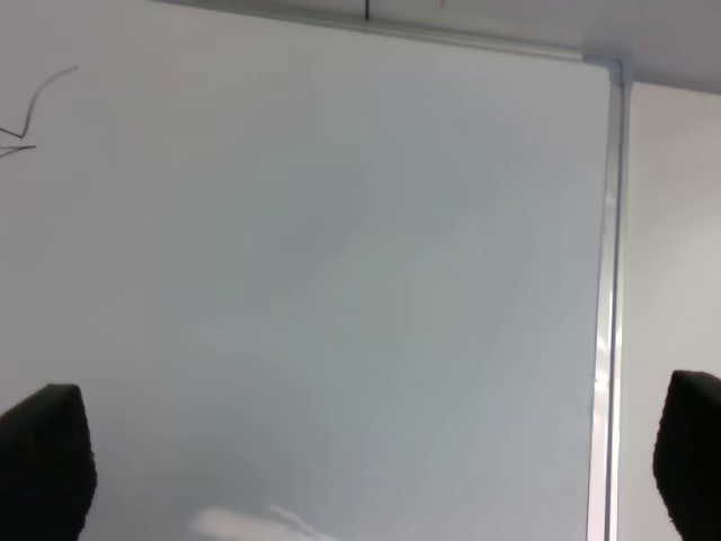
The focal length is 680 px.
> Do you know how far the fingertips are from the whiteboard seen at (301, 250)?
~419 mm
